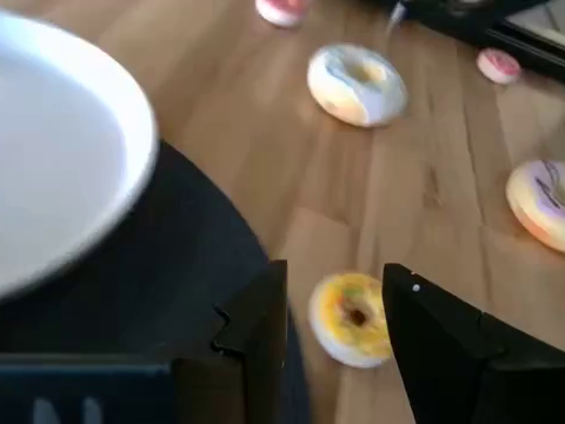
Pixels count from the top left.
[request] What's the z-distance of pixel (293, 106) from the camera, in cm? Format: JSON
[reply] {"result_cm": 30.2}
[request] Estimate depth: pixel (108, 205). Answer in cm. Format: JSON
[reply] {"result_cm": 20.3}
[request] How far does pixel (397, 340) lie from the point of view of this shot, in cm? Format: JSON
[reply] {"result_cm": 9.2}
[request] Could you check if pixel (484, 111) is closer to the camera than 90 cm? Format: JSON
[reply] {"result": true}
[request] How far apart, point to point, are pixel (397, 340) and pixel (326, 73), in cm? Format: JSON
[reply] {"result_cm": 24.4}
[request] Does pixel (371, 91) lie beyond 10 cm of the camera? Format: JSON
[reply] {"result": true}
